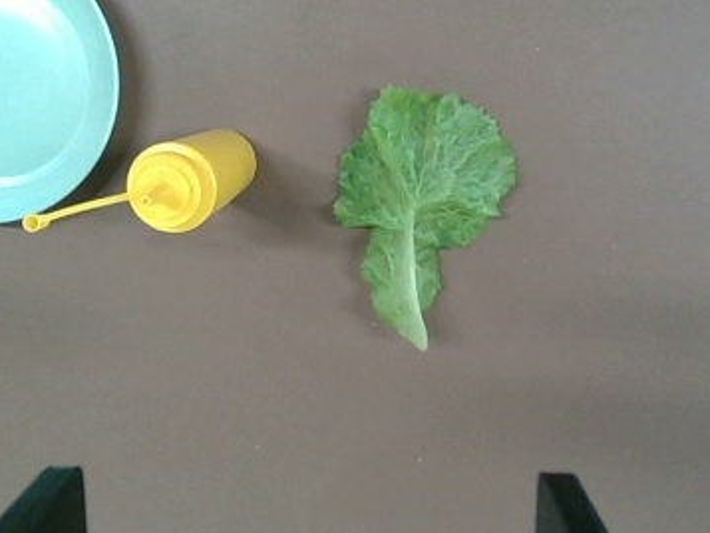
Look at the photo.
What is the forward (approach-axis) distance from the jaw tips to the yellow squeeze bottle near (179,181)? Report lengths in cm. 23.2 cm.
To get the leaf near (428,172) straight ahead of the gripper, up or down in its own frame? Up.
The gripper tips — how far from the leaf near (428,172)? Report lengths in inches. 14.4 in.
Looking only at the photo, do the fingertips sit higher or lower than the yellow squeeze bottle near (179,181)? Lower.
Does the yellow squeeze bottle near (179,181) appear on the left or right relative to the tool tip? Left.
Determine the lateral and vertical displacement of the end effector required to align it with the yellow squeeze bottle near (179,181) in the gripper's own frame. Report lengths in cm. Left: 8.2 cm / up: 4.8 cm.
